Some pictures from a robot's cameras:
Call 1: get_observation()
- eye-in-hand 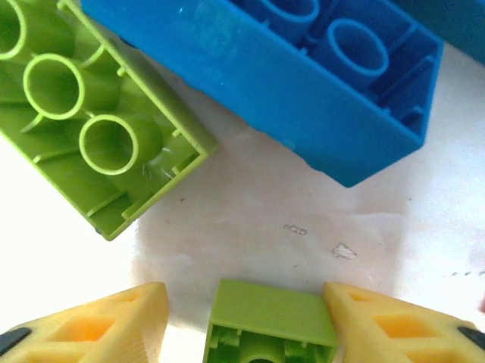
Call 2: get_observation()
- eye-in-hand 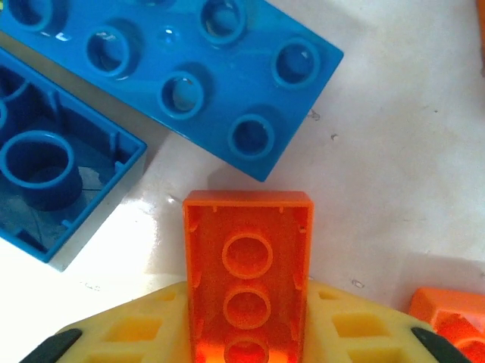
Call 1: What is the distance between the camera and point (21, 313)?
10.2 centimetres

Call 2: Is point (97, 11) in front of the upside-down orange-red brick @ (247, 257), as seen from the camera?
Yes

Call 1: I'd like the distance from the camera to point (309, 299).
8.9 centimetres

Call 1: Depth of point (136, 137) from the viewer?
6.3 centimetres

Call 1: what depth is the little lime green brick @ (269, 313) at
7.9 centimetres

